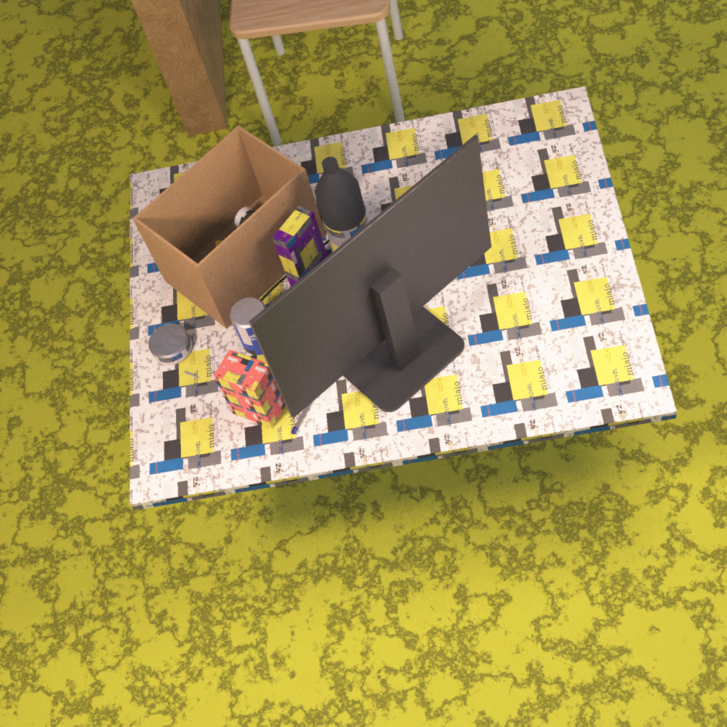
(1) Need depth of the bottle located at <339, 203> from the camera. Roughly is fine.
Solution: 2.3 meters.
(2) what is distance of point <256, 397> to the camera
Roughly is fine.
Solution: 2.3 meters.
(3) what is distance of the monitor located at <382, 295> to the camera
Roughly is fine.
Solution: 2.2 meters.
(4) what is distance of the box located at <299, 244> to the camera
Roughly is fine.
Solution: 2.4 meters.
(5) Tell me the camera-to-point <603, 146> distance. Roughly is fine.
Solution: 3.4 meters.
